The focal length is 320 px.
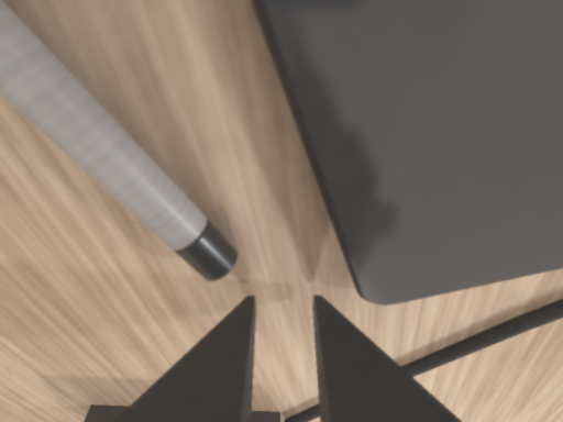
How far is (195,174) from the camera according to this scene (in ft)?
0.25

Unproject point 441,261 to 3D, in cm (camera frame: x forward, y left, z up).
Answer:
(8.2, -4.1, -1.3)

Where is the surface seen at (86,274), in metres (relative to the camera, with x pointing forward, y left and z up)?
(0.097, 0.059, -0.019)

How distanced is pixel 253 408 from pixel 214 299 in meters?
0.09

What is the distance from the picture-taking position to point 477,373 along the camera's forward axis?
13.7 centimetres

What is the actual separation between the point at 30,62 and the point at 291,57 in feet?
0.14

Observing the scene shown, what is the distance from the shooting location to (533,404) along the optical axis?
0.16 m

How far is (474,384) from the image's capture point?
0.472 feet

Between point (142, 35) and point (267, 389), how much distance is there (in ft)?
0.47

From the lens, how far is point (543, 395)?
0.496 ft

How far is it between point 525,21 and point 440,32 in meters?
0.01

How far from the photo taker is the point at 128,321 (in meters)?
0.11

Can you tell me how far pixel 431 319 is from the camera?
0.370 feet

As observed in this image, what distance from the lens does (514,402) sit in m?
0.16

